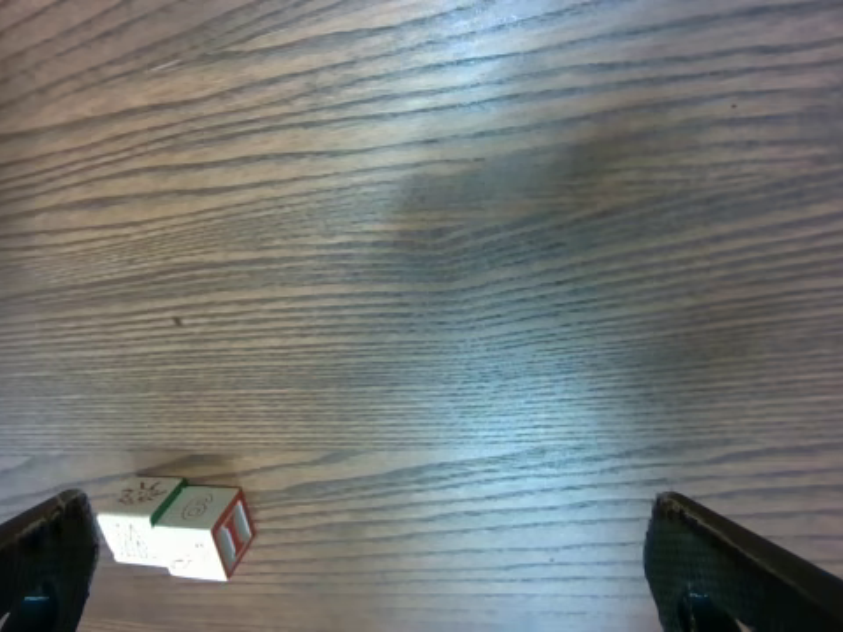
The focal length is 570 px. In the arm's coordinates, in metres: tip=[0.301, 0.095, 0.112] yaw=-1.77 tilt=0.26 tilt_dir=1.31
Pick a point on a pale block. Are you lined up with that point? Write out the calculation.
Pale block: pixel (139, 499)
Spot straight below the gripper: (455, 279)
Gap right in the image ≈ -0.141 m
Gap up in the image ≈ -0.119 m
Image right, in the arm's axes = (cos(yaw), sin(yaw)) = (cos(-1.77), sin(-1.77)) = (-0.198, -0.980)
Image up, in the arm's axes = (-sin(yaw), cos(yaw)) = (0.980, -0.198)
Move = gap right × image right + gap up × image up = -0.141 × (-0.198, -0.980) + (-0.119) × (0.980, -0.198) = (-0.089, 0.162) m
New position = tip + move = (0.301, 0.095) + (-0.089, 0.162) = (0.212, 0.257) m
Length of the move = √((-0.089)² + 0.162²) = 0.185 m
Lined up (within 0.02 m)? 0.185 ≥ 0.02, so no
